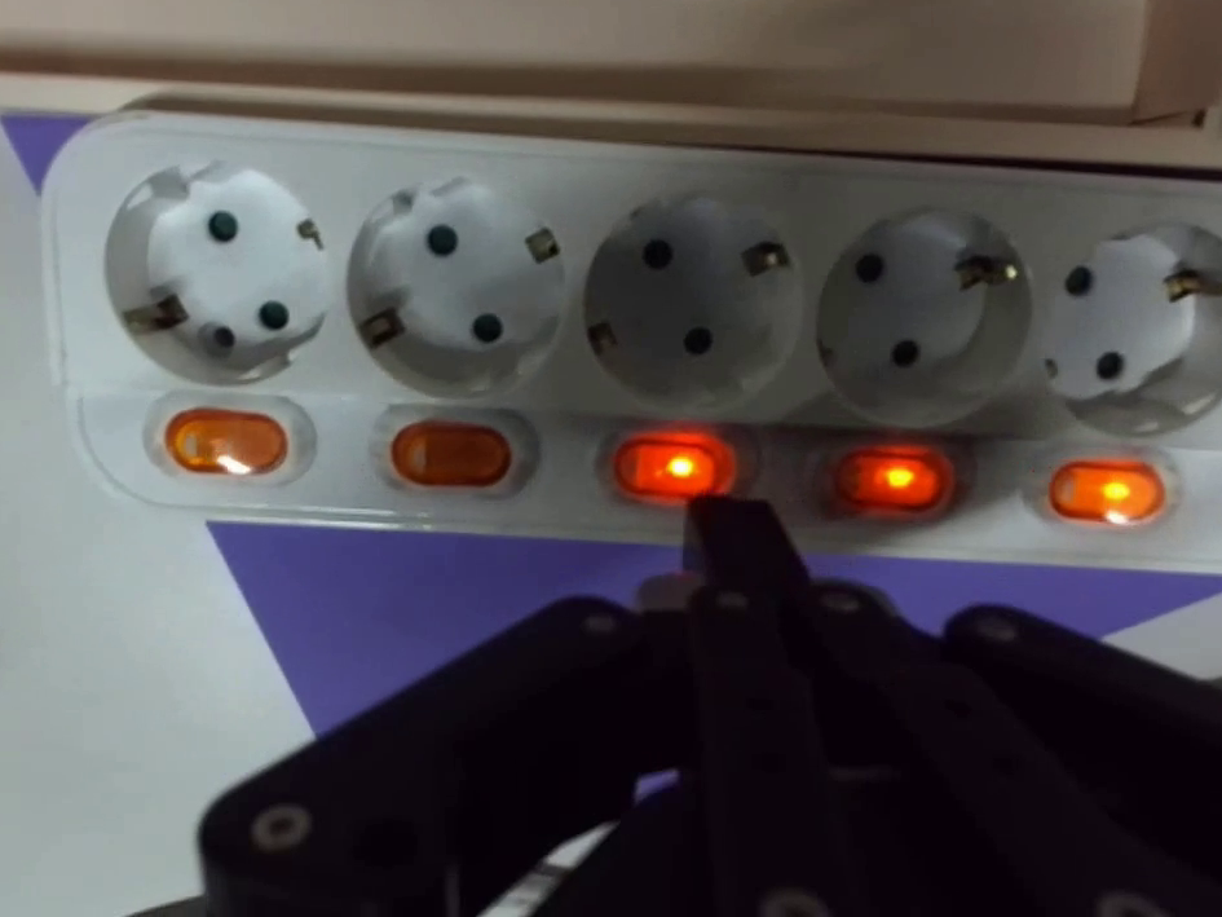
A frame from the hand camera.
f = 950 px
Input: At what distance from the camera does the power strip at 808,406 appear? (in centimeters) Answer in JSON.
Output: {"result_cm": 17.6}
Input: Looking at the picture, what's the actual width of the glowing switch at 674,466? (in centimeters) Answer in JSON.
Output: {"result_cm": 1.3}
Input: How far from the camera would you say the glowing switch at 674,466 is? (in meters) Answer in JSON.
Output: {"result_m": 0.178}
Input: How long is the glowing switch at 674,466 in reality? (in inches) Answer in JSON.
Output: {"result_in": 0.9}
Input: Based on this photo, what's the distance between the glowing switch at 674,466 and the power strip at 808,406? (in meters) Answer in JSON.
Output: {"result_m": 0.027}
